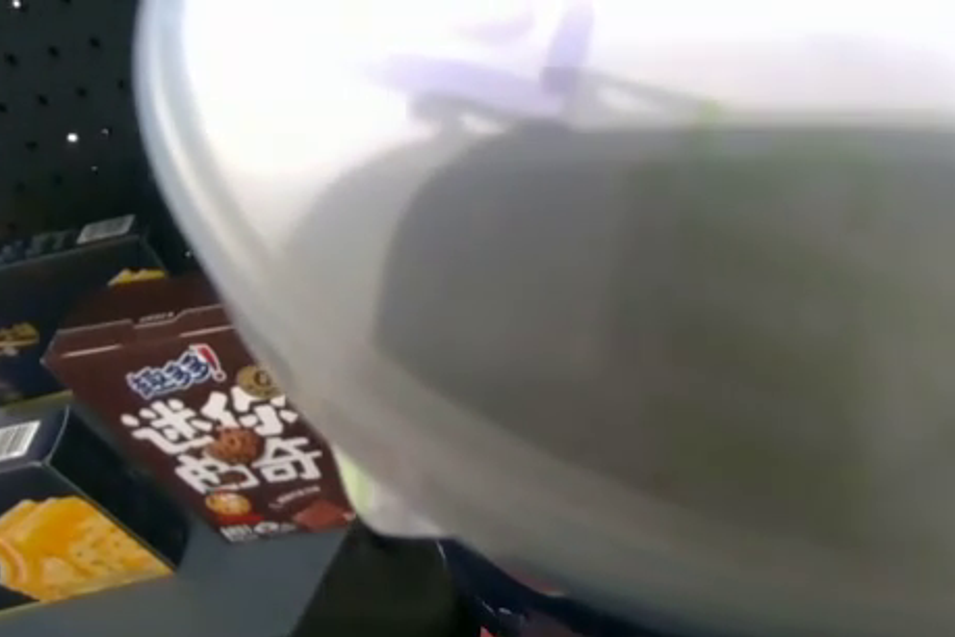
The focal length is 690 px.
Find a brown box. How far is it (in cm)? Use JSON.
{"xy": [148, 357], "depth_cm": 26.2}
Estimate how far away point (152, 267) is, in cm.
39.4
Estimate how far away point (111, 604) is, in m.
0.349
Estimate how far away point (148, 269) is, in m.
0.394
